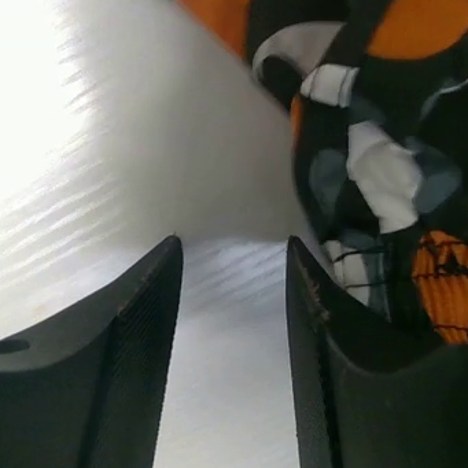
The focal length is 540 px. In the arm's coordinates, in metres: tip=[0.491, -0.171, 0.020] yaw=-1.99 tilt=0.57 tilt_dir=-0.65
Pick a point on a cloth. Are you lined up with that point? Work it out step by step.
Cloth: pixel (464, 28)
Spot straight below the gripper: (228, 237)
Gap right in the picture ≈ 0.037 m
Gap up in the picture ≈ 0.060 m
Picture right, in the arm's axes = (cos(yaw), sin(yaw)) = (cos(-1.99), sin(-1.99)) = (-0.407, -0.913)
Picture up, in the arm's axes = (-sin(yaw), cos(yaw)) = (0.913, -0.407)
Move = gap right × picture right + gap up × picture up = 0.037 × (-0.407, -0.913) + 0.060 × (0.913, -0.407) = (0.040, -0.058) m
Target = tip + move = (0.491, -0.171) + (0.040, -0.058) = (0.531, -0.229) m
Length of the move = √(0.040² + (-0.058)²) = 0.070 m
Lined up (within 0.02 m)? 0.070 ≥ 0.02, so no
